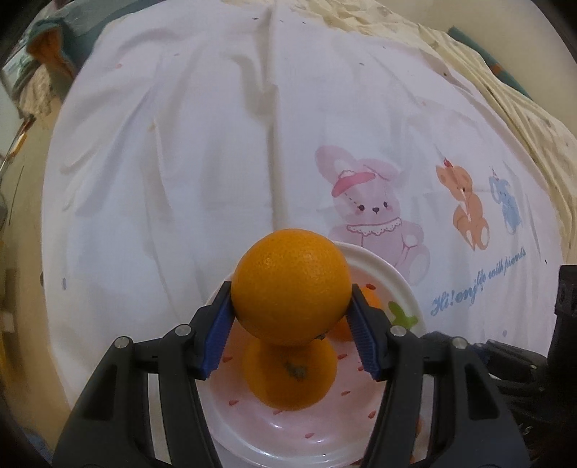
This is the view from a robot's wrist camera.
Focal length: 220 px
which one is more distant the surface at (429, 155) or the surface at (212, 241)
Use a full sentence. Of the surface at (429, 155) and the surface at (212, 241), the one farther from the camera is the surface at (429, 155).
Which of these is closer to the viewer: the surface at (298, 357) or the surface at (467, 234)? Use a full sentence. From the camera's viewpoint, the closer of the surface at (298, 357) and the surface at (467, 234) is the surface at (298, 357).
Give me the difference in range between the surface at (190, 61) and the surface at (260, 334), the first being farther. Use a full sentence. Behind the surface at (260, 334), at a greater camera distance, sits the surface at (190, 61), by 134 mm.
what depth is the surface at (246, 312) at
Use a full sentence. The distance from the camera to the surface at (246, 312) is 91 mm.
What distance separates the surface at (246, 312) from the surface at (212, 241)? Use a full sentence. The estimated distance from the surface at (212, 241) to the surface at (246, 312) is 88 mm.
